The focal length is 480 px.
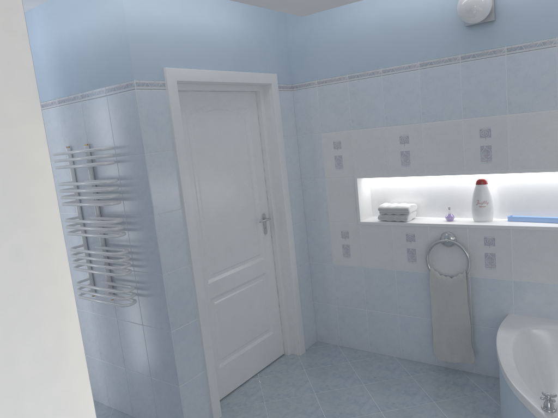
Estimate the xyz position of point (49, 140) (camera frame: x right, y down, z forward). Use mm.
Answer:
(-1462, -436, 3084)

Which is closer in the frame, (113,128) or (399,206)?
(113,128)

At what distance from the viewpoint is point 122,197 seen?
2745 mm

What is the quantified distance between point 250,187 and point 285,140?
1.48ft

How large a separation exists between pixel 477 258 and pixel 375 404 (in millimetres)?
1110

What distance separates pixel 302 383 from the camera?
3.31 m

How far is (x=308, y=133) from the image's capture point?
3618mm

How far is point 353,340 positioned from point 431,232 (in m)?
1.10

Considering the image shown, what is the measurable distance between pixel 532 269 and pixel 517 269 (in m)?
0.08

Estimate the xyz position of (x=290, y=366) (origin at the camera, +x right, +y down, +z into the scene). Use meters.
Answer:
(0.08, 1.16, 3.57)

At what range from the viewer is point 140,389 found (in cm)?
300

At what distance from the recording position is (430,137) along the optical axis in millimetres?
3085

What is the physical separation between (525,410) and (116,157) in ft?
7.84

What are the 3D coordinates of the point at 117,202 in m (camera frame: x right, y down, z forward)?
(-0.88, -0.03, 2.64)

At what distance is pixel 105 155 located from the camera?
2590 mm

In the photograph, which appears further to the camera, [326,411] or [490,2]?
[326,411]

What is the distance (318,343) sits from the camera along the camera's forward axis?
3899mm

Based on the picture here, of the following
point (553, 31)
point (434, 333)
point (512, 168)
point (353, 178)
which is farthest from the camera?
point (353, 178)

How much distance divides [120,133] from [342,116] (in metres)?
1.55

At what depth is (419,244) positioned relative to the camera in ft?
10.7

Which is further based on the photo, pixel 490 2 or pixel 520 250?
pixel 520 250

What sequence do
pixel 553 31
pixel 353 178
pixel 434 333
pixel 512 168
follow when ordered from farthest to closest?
pixel 353 178 → pixel 434 333 → pixel 512 168 → pixel 553 31

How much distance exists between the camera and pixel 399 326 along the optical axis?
347 cm
